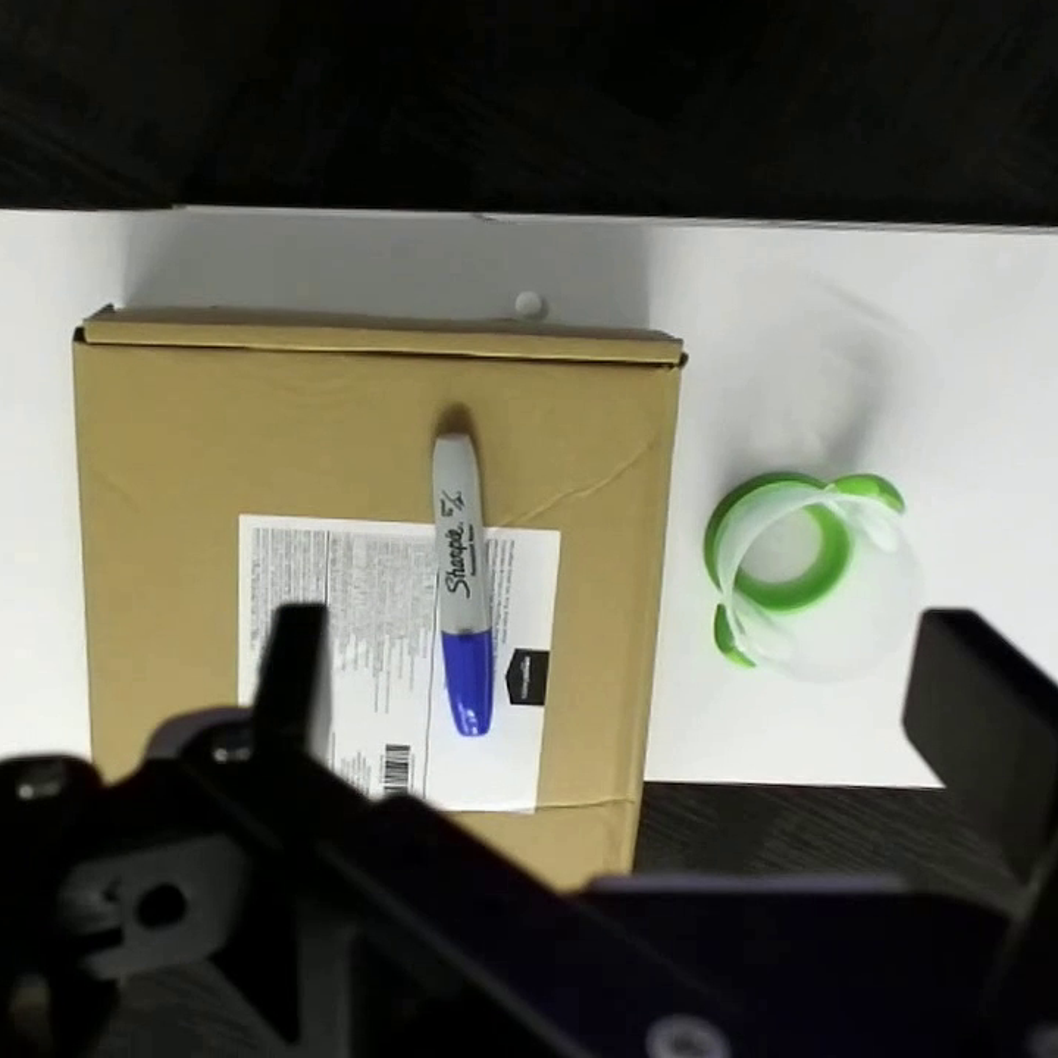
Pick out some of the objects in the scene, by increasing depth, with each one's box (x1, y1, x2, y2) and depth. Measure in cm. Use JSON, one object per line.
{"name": "brown cardboard box", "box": [73, 310, 682, 886], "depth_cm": 44.9}
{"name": "blue Sharpie marker", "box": [432, 433, 494, 736], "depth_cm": 45.8}

